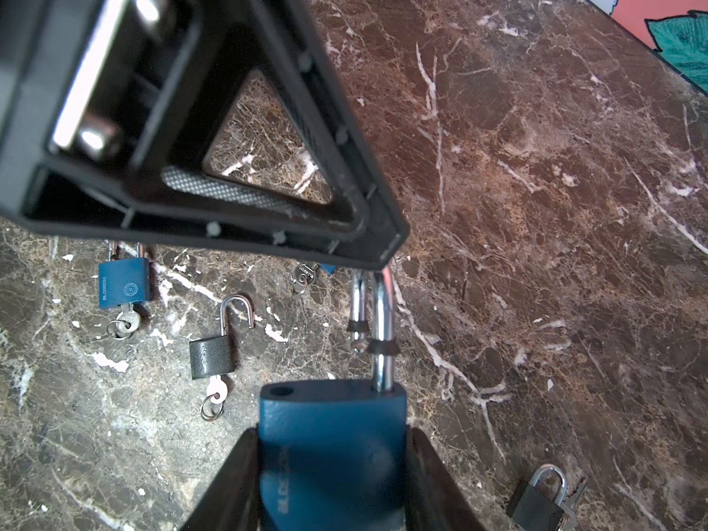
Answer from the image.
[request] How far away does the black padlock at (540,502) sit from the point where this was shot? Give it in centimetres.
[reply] 23.1
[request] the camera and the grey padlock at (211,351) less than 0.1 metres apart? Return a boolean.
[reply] false
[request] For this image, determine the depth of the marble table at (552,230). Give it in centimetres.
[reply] 29.0
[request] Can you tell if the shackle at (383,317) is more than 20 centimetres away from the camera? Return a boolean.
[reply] false
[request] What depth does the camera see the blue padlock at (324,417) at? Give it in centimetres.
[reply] 8.1
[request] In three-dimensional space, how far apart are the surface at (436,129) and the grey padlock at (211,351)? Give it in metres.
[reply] 0.276
